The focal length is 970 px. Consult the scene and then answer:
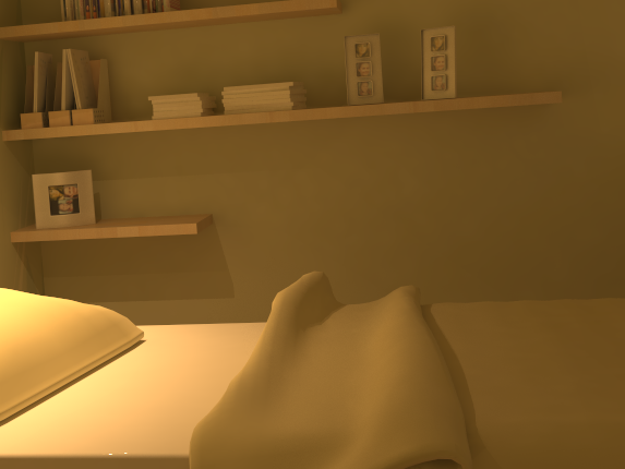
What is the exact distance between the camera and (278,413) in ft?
6.04

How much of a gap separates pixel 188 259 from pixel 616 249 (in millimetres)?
1661

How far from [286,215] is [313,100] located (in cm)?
47

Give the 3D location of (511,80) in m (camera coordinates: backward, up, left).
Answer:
(-3.74, 0.59, -0.75)

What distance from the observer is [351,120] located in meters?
3.82

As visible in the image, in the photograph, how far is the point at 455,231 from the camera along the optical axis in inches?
151

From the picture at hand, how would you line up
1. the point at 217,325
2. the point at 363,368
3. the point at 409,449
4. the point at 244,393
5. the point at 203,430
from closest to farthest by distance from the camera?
the point at 409,449 < the point at 203,430 < the point at 244,393 < the point at 363,368 < the point at 217,325

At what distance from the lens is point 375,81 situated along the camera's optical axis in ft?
11.9

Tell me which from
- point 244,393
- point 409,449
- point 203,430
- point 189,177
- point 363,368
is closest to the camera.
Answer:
point 409,449

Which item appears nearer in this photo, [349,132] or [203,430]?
[203,430]

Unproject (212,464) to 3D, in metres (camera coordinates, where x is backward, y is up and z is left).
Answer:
(-1.71, -0.40, 0.18)

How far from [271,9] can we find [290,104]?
356 millimetres

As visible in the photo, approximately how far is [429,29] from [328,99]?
0.49m

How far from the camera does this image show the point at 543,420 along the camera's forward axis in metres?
1.73

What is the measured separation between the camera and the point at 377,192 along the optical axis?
3853mm

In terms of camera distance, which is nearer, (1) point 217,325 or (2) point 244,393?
(2) point 244,393

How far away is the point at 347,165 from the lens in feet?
12.6

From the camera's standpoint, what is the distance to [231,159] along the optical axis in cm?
389

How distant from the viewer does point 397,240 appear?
3873mm

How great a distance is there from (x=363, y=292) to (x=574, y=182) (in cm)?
91

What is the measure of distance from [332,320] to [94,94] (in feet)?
5.72

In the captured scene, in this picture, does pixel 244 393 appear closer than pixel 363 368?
Yes

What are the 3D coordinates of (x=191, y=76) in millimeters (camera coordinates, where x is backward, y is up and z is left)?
(-3858, 637, 488)
